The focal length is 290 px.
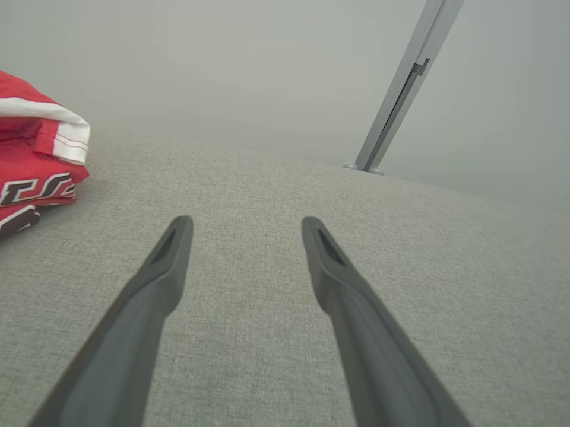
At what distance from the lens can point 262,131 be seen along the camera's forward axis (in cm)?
67.9

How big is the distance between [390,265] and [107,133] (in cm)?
36.5

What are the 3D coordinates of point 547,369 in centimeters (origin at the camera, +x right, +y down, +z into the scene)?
(19.4, 11.5, 22.3)

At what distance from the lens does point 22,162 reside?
18.2 cm

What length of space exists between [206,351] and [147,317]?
118 millimetres

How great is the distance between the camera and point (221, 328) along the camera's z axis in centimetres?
18.3

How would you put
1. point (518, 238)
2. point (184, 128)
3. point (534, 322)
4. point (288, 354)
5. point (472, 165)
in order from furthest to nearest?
point (472, 165) > point (184, 128) > point (518, 238) > point (534, 322) > point (288, 354)

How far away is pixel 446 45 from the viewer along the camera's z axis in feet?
1.971

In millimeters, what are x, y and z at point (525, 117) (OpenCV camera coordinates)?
(553, -222, 690)

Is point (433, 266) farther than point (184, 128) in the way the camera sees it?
No

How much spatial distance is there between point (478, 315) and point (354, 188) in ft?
0.603

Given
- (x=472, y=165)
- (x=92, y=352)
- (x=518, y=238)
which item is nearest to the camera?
(x=92, y=352)

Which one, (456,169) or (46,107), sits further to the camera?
(456,169)

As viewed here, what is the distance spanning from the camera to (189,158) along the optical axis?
0.341 meters

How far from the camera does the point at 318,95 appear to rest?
2.087 feet

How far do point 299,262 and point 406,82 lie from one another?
57.5 cm

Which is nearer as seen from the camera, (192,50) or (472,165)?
(192,50)

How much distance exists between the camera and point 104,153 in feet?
1.006

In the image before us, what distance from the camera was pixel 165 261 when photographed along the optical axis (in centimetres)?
8.0

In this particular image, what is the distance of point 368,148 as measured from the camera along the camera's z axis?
72.1 centimetres

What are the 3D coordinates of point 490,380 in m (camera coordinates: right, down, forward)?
(0.138, 0.113, 0.205)

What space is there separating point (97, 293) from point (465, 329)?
0.267 meters

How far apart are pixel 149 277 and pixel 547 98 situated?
900 mm
